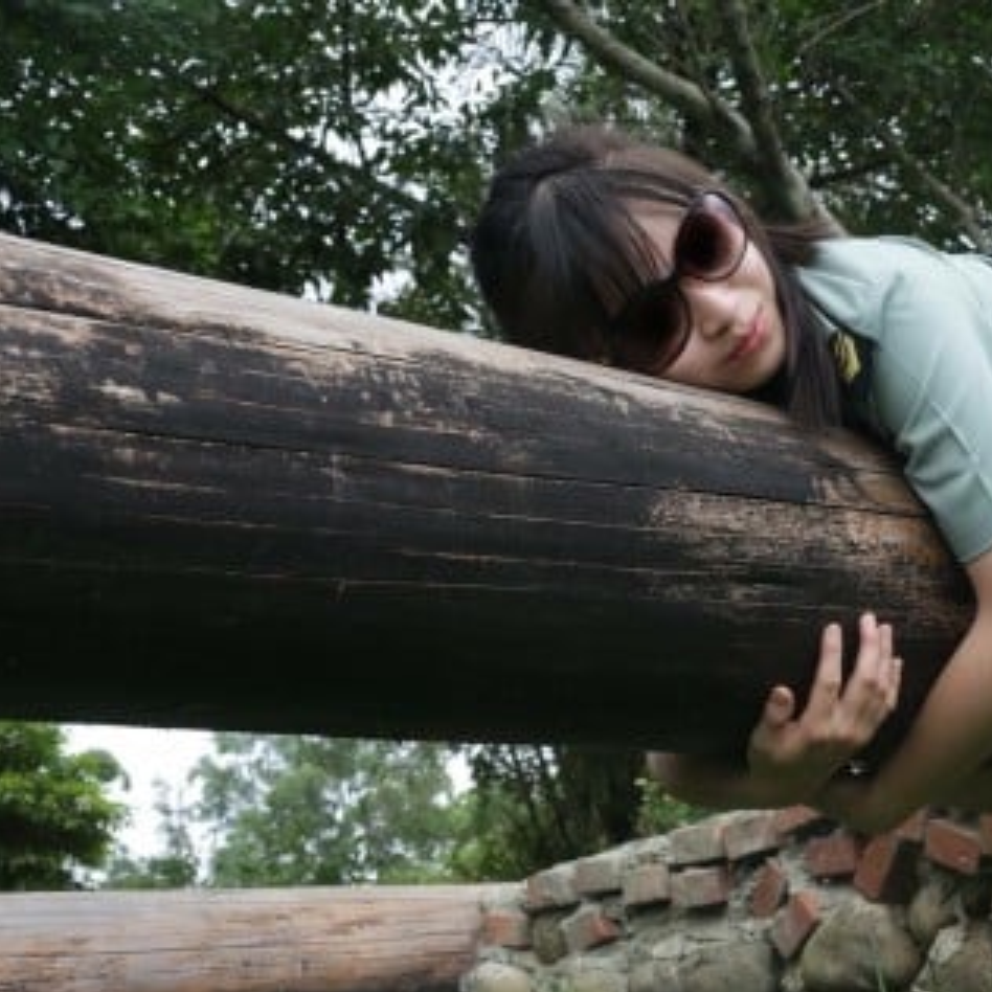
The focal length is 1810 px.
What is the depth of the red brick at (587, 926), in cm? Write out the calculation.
Edges: (565, 943), (619, 923)
Physical size ~ 12.6 cm
Apparent size = sqrt((619 - 565)**2 + (943 - 923)**2) = 58 px
Distance from the camera = focal length * physical size / apparent size = 1810 * 12.6 / 58 = 393.2 cm
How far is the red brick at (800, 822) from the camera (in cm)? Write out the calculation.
Edges: (775, 831), (827, 819)
Physical size ~ 10.0 cm
Apparent size = sqrt((827 - 775)**2 + (831 - 819)**2) = 53 px
Distance from the camera = focal length * physical size / apparent size = 1810 * 10.0 / 53 = 341.5 cm
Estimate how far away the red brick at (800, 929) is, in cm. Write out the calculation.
Edges: (818, 891), (776, 952)
Physical size ~ 13.2 cm
Apparent size = sqrt((818 - 776)**2 + (952 - 891)**2) = 74 px
Distance from the camera = focal length * physical size / apparent size = 1810 * 13.2 / 74 = 322.9 cm
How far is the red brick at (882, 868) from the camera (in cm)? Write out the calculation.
Edges: (892, 832), (892, 904)
Physical size ~ 12.3 cm
Apparent size = 904 - 832 = 72 px
Distance from the camera = focal length * physical size / apparent size = 1810 * 12.3 / 72 = 309.2 cm
